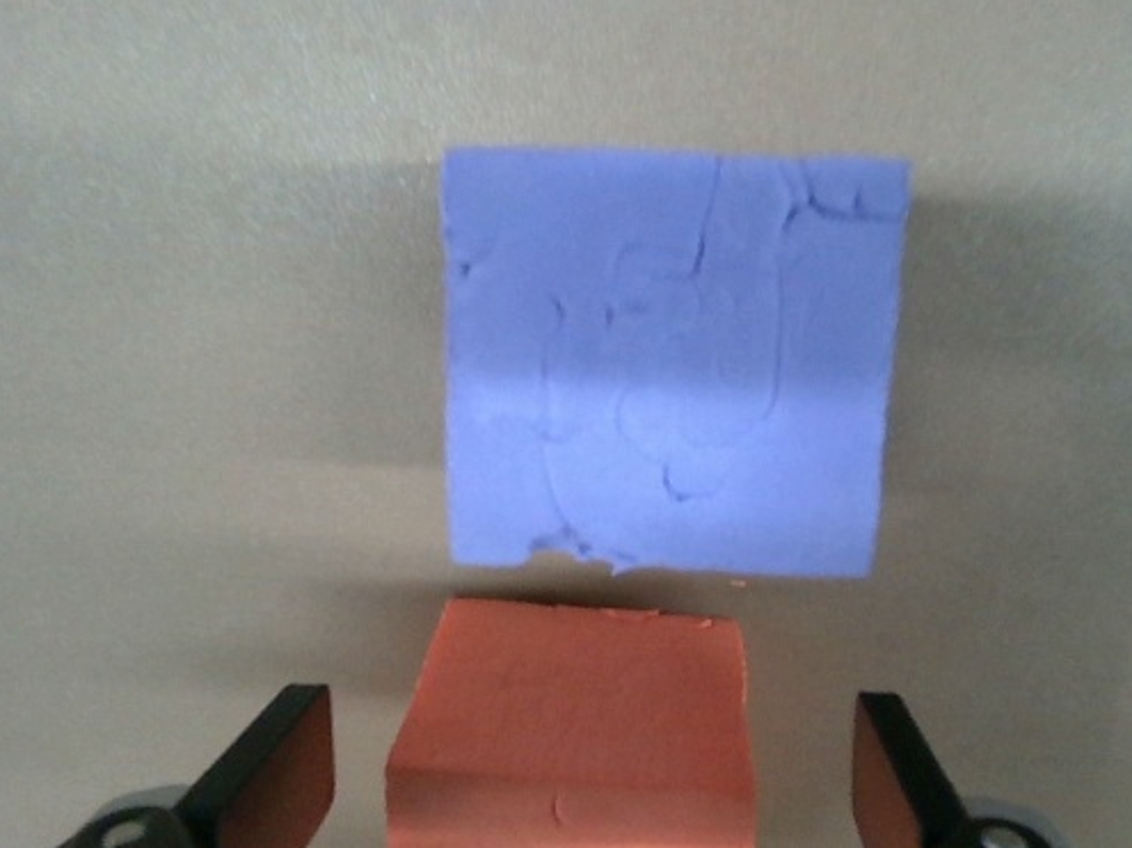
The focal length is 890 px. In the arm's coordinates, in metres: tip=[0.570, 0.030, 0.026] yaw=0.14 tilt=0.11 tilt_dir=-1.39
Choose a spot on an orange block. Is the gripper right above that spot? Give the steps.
Orange block: at (570, 776)
Going straight down, the gripper lands at: (594, 742)
Error right in the image ≈ -0.002 m
Error up in the image ≈ 0.009 m (measured in the arm's xy plane; from this camera angle, the point appears below the landing spot)
Image right, in the arm's axes = (cos(yaw), sin(yaw)) = (cos(0.14), sin(0.14)) = (0.990, 0.140)
Image up, in the arm's axes = (-sin(yaw), cos(yaw)) = (-0.140, 0.990)
Move = error right * image right + error up * image up = -0.002 * (0.990, 0.140) + 0.009 * (-0.140, 0.990) = (-0.003, 0.009) m
Goal = tip + move = (0.570, 0.030) + (-0.003, 0.009) = (0.567, 0.039) m
Length of the move = sqrt((-0.003)^2 + 0.009^2) = 0.009 m
Lined up (within 0.02 m)? 0.009 < 0.02, so yes
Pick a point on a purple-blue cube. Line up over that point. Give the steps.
Purple-blue cube: at (673, 389)
Going straight down, the gripper lands at: (594, 742)
Error right in the image ≈ 0.014 m
Error up in the image ≈ 0.072 m
Image right, in the arm's axes = (cos(yaw), sin(yaw)) = (cos(0.14), sin(0.14)) = (0.990, 0.140)
Image up, in the arm's axes = (-sin(yaw), cos(yaw)) = (-0.140, 0.990)
Move = error right * image right + error up * image up = 0.014 * (0.990, 0.140) + 0.072 * (-0.140, 0.990) = (0.004, 0.073) m
Goal = tip + move = (0.570, 0.030) + (0.004, 0.073) = (0.574, 0.103) m
Length of the move = sqrt(0.004^2 + 0.073^2) = 0.073 m
Already lined up (within 0.02 m)? 0.073 >= 0.02, so no
